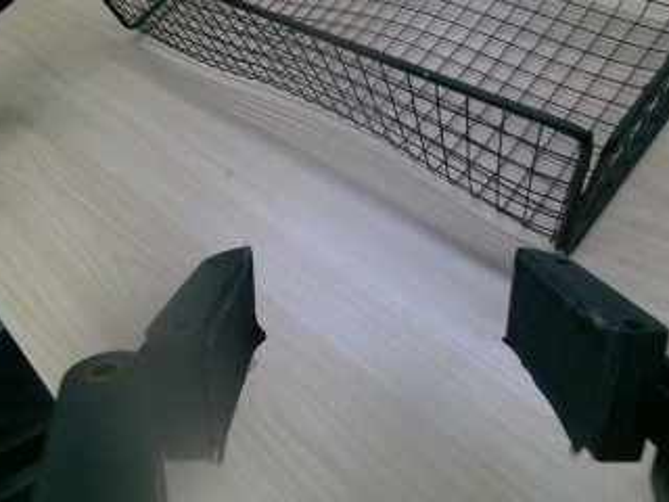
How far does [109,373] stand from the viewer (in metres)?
0.07

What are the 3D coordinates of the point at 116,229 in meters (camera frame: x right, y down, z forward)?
(-0.133, -0.013, 0.278)

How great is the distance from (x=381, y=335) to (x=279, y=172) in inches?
4.45

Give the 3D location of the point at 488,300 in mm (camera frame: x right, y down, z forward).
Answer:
(65, 21, 191)

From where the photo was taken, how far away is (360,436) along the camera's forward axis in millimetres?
183

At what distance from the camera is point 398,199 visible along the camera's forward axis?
0.23 m

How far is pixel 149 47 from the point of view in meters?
0.36

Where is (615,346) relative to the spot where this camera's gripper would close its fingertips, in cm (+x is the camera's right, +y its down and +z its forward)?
(3.1, 0.8, -4.5)

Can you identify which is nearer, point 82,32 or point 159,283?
point 159,283

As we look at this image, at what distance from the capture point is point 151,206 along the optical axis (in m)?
0.28

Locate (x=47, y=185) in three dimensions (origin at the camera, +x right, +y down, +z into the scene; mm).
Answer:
(-201, -46, 319)

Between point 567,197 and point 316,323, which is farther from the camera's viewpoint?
point 316,323

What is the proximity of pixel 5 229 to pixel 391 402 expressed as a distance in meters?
0.29

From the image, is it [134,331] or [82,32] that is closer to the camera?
[134,331]

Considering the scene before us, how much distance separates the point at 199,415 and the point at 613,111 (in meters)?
0.23

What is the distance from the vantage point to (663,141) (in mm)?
200

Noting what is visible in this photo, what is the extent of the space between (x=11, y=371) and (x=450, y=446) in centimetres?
36.0

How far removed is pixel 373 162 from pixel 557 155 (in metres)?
0.09

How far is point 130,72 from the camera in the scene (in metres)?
0.35

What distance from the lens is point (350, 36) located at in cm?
29.1

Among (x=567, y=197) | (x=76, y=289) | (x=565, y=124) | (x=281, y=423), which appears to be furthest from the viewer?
(x=76, y=289)

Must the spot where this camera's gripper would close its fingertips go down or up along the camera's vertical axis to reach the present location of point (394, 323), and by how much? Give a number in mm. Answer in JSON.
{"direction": "down", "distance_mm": 25}

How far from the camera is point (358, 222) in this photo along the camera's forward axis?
0.746 feet

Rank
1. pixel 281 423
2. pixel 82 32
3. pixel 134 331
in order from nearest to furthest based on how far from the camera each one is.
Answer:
pixel 281 423, pixel 134 331, pixel 82 32

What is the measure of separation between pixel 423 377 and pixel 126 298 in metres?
0.17

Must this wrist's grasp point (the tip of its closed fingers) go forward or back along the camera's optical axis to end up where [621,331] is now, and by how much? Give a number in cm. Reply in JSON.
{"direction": "back", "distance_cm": 4.6}

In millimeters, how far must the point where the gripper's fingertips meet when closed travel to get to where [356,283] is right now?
101
